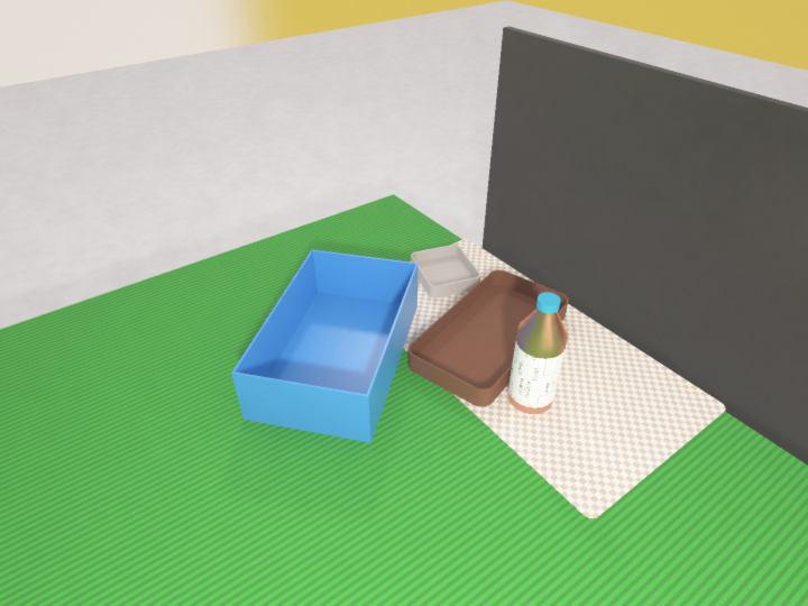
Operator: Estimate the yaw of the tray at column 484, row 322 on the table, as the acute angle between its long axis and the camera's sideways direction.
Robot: 52 deg
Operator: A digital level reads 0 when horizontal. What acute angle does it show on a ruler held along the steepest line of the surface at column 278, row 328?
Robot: 90 deg
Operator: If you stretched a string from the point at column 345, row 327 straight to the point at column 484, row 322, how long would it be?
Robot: 10 inches
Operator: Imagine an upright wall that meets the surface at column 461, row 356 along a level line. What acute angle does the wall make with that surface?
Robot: 90 deg
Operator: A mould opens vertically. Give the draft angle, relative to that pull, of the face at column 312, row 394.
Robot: 0 deg
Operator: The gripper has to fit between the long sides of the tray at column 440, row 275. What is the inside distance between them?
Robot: 4 inches
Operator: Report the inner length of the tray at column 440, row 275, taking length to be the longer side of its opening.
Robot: 5 inches
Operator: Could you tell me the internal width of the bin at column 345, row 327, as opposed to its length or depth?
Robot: 8 inches
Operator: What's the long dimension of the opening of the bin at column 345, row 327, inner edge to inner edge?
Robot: 12 inches
